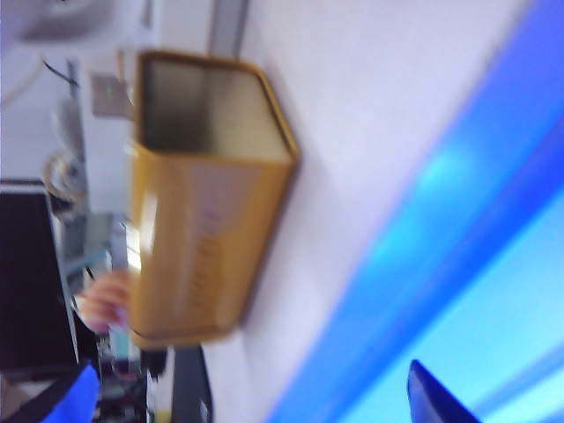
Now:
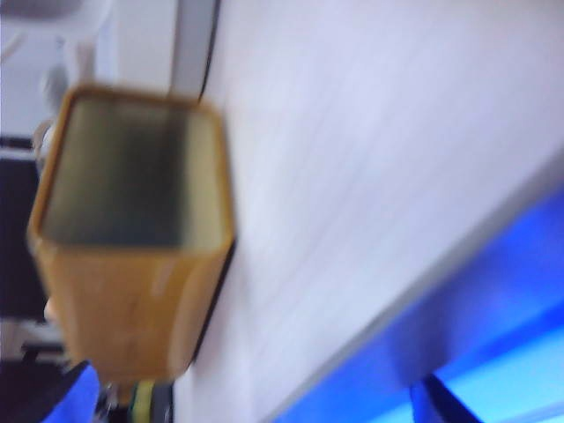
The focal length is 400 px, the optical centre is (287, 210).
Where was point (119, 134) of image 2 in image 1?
[183, 84]
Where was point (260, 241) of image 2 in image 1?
[330, 127]
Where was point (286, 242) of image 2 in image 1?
[366, 96]
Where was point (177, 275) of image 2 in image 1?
[249, 188]
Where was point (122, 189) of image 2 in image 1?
[196, 119]
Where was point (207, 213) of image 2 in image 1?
[268, 136]
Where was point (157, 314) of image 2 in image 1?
[225, 239]
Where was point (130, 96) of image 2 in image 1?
[184, 59]
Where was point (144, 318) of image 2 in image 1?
[213, 244]
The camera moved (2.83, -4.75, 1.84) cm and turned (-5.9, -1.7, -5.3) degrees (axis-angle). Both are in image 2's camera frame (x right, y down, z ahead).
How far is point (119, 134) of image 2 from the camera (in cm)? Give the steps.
Match in image 1: (183, 84)
Lens distortion: small
With the camera's turn undone = (183, 84) rotated by (5.9, 1.7, 5.3) degrees = (206, 29)
Disparity in y = 29 − 134 = -105 px
Pixels from centre = 29 − 210 = -181 px
Depth = (focal length × move down − pixels from centre × move ahead) ÷ disparity = (400 × (-4.75) − (-181) × 1.84) ÷ (-105) = (-1900 − (-333.04)) ÷ (-105) = -1566.96 ÷ (-105) = 14.9 cm
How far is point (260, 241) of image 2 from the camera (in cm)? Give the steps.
Match in image 1: (330, 127)
Lens distortion: small
With the camera's turn undone = (330, 127) rotated by (5.9, 1.7, 5.3) degrees = (353, 88)
Disparity in y = 88 − 241 = -153 px
Pixels from centre = 88 − 210 = -122 px
Depth = (focal length × move down − pixels from centre × move ahead) ÷ disparity = (400 × (-4.75) − (-122) × 1.84) ÷ (-153) = (-1900 − (-224.48)) ÷ (-153) = -1675.52 ÷ (-153) = 11.0 cm
